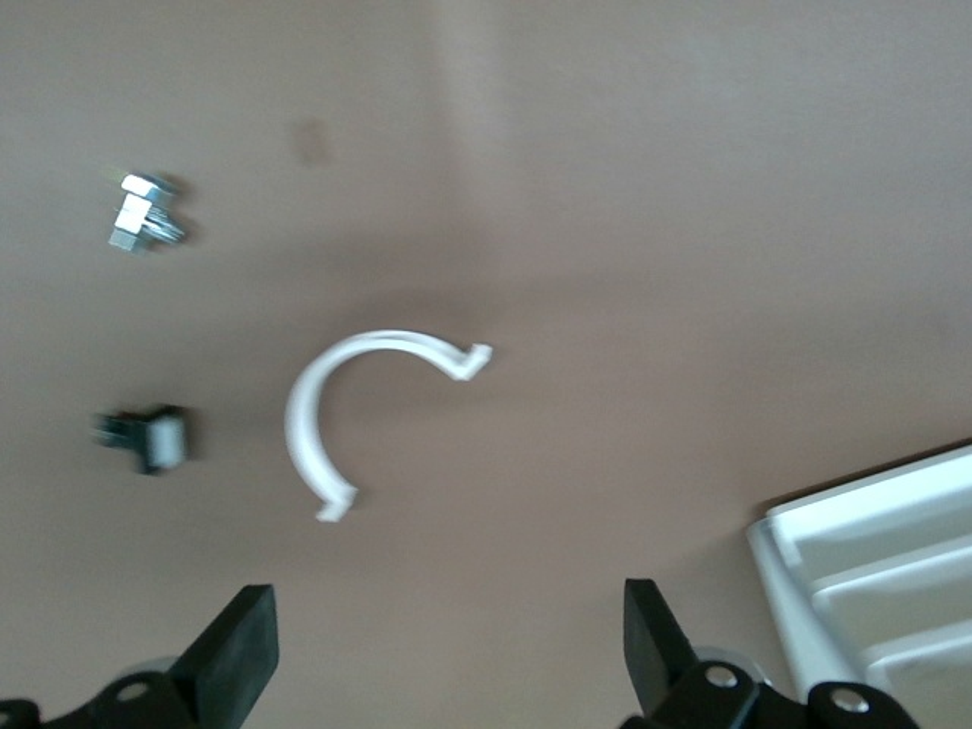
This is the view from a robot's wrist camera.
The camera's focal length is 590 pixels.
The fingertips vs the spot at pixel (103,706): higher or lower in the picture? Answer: higher
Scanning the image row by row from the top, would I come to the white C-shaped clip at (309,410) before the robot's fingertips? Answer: yes
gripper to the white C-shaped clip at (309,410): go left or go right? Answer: left
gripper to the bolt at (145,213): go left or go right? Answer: left
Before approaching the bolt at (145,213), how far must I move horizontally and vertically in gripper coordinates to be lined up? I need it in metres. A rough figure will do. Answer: left: 0.24 metres; up: 0.15 metres
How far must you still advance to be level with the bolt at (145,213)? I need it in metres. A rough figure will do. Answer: around 0.27 metres
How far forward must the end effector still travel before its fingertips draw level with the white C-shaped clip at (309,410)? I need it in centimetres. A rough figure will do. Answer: around 31 centimetres
